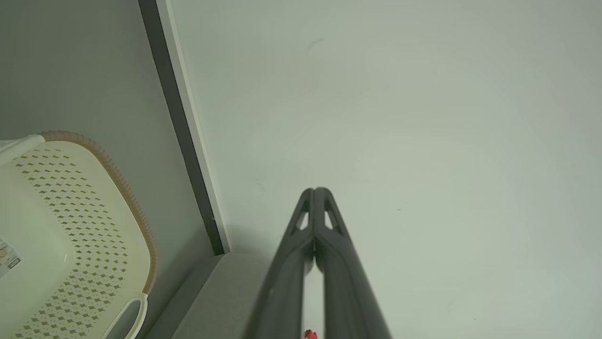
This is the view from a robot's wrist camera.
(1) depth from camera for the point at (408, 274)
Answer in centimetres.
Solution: I'd say 40.2 cm.
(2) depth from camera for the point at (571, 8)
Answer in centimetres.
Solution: I'd say 25.7 cm.
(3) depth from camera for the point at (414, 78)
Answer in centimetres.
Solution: I'd say 30.5 cm.
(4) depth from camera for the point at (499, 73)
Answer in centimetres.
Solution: I'd say 27.8 cm.
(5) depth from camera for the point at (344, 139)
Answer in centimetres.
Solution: I'd say 35.8 cm.
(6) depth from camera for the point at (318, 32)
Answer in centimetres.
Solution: I'd say 32.3 cm.
